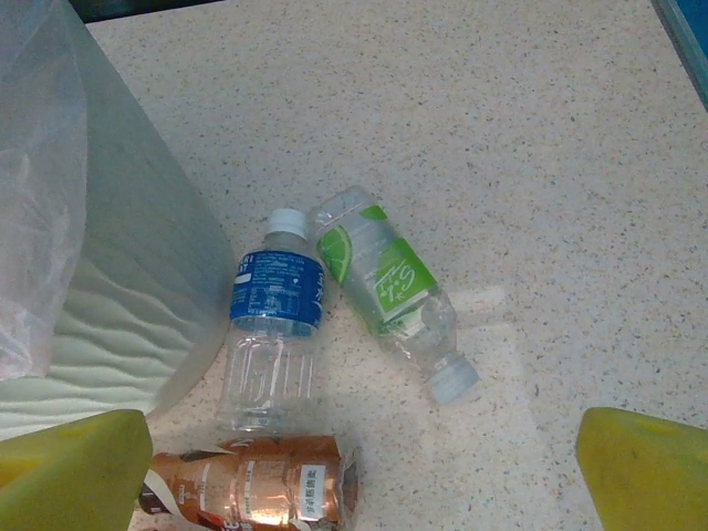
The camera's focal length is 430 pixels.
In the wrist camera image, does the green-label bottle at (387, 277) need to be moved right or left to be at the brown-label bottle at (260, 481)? Left
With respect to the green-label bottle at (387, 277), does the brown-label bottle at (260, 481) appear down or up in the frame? Down
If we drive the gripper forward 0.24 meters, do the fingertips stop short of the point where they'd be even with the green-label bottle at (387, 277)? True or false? False
